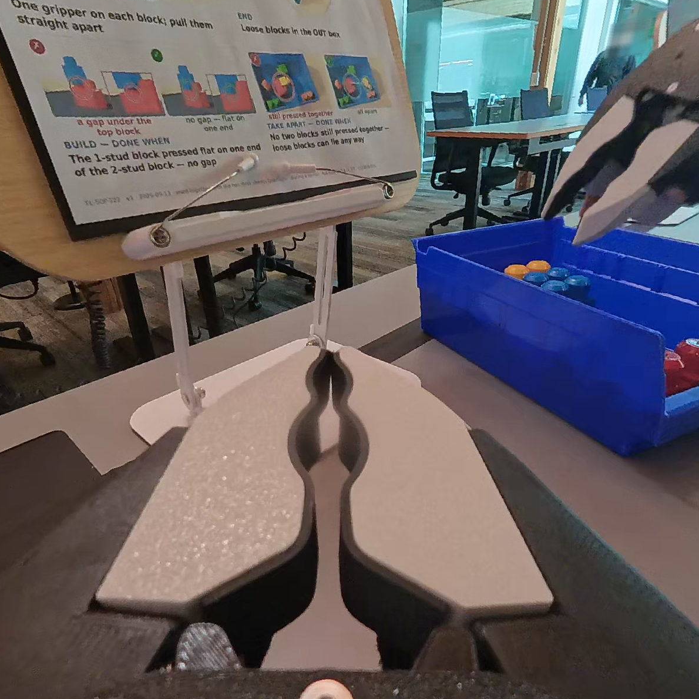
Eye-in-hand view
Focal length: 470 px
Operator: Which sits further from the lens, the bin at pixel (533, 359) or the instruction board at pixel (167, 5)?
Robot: The bin.
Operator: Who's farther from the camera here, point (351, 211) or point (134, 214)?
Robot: Point (351, 211) sits farther back.
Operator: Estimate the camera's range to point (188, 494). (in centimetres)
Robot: The depth is 7.7 centimetres.
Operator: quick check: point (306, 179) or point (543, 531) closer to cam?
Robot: Point (543, 531), it seems.
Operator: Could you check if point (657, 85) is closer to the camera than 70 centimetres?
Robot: Yes.
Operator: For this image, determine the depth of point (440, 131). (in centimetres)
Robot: It's roughly 342.4 centimetres from the lens.
